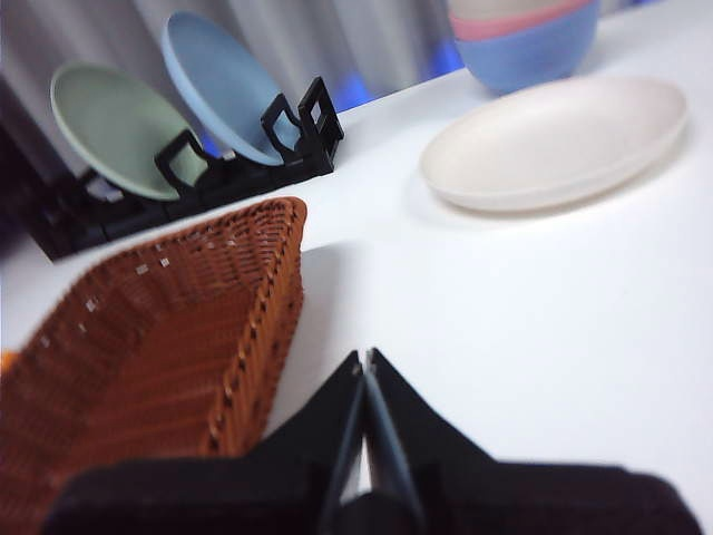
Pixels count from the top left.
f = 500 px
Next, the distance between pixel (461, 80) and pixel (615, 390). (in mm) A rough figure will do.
551mm or so.
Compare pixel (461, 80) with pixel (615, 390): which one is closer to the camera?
That's pixel (615, 390).
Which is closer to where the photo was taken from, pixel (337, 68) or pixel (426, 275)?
Pixel (426, 275), it seems.
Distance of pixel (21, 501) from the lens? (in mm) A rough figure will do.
Around 283mm.
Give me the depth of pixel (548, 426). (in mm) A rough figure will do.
Depth: 227mm.
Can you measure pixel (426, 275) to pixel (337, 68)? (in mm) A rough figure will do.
Close to 518mm.
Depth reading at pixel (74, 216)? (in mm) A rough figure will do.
667mm or so.
